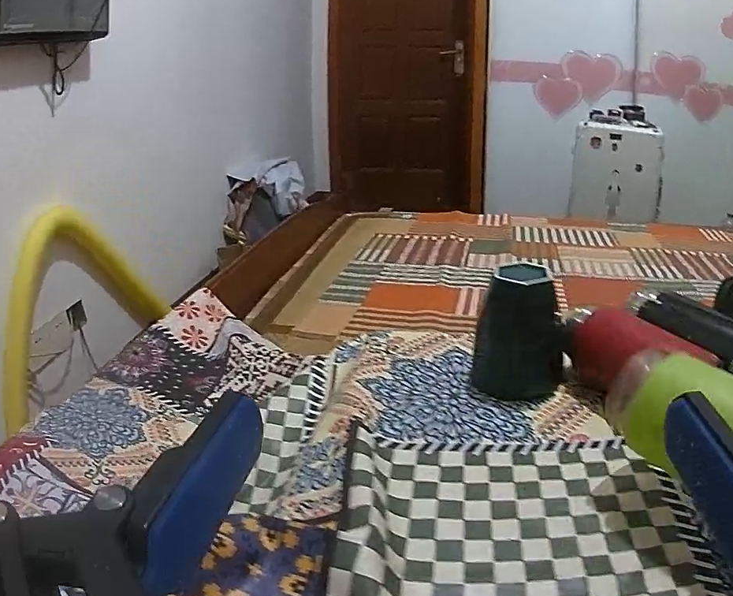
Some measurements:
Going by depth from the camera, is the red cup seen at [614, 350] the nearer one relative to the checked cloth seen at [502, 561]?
No
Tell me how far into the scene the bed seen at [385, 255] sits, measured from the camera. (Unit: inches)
Roughly 45.5 in
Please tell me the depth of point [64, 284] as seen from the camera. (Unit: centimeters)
Roughly 111.6 cm
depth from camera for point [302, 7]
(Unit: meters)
Roughly 2.430 m
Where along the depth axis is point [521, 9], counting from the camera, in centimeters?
Roughly 180.5 cm
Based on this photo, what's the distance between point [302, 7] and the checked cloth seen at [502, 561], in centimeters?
Roughly 288.6 cm
